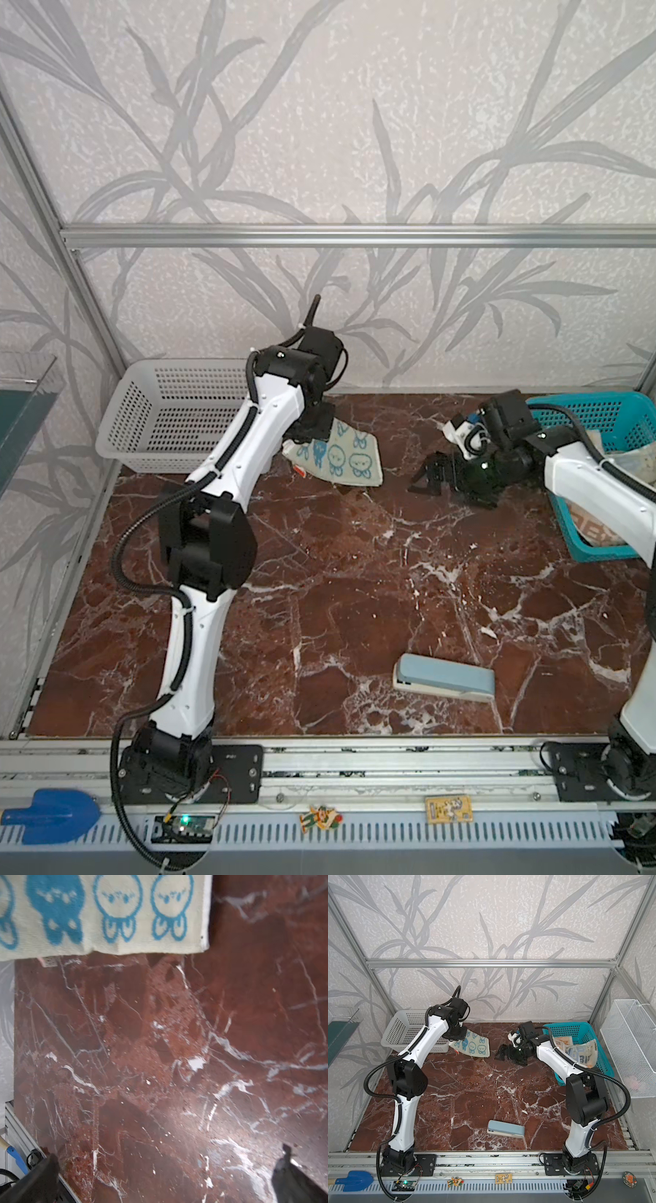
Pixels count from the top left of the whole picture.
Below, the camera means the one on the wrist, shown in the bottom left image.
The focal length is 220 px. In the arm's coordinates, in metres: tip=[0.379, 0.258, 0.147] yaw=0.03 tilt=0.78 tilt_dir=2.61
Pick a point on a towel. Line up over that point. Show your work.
Towel: pixel (79, 907)
Where the gripper would land: (255, 1091)
Offset right in the image ~ -0.143 m
Offset up in the image ~ 0.164 m
Image right, in the arm's axes = (cos(yaw), sin(yaw)) = (cos(0.03), sin(0.03)) = (1.000, 0.030)
Image up, in the arm's axes = (-sin(yaw), cos(yaw)) = (-0.030, 1.000)
Move = offset right * image right + offset up * image up = -0.143 * (1.000, 0.030) + 0.164 * (-0.030, 1.000) = (-0.148, 0.160) m
Target = tip + move = (0.379, 0.258) + (-0.148, 0.160) = (0.231, 0.418) m
Distance to move = sqrt((-0.148)**2 + 0.160**2) = 0.218 m
Lined up before the move (within 0.02 m)? 0.218 >= 0.02, so no
